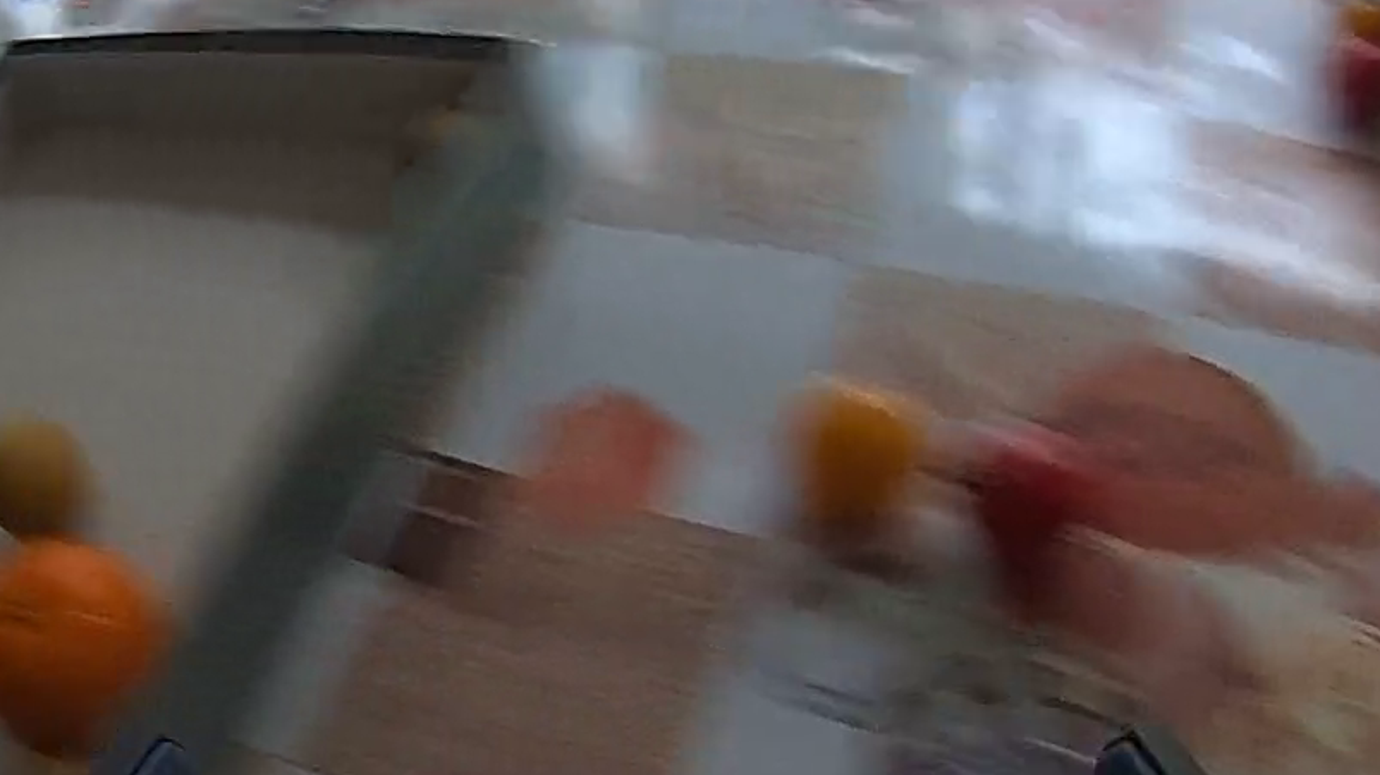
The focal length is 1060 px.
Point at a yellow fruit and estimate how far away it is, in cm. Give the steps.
Location: (853, 454)
Opposite edges: (800, 447), (914, 472)
Size in pixels = sqrt((914 - 800)^2 + (472 - 447)^2) = 117 px
True size ≈ 1.9 cm
Distance = focal length * true size / size in pixels = 1060 * 1.9 / 117 = 17.2 cm
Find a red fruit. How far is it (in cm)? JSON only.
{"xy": [1030, 497], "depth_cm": 15.5}
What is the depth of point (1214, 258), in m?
0.192
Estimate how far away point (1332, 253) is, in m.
0.187
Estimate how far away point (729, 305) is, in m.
0.210
